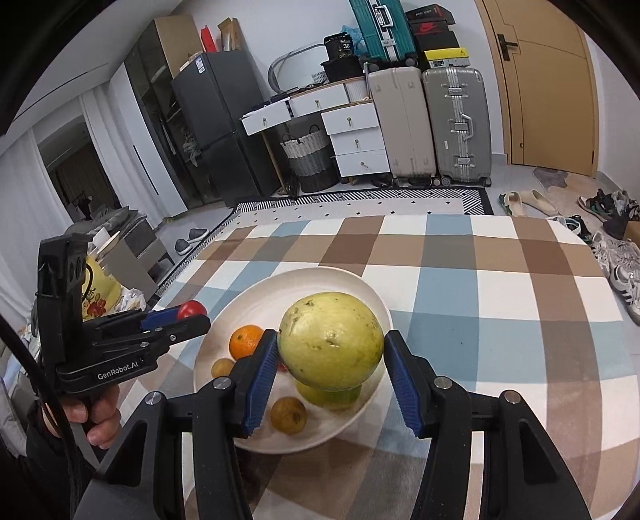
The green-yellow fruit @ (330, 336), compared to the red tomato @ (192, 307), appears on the right side in the image.
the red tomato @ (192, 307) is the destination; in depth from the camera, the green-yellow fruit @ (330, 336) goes farther
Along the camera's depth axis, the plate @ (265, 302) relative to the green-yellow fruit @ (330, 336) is farther.
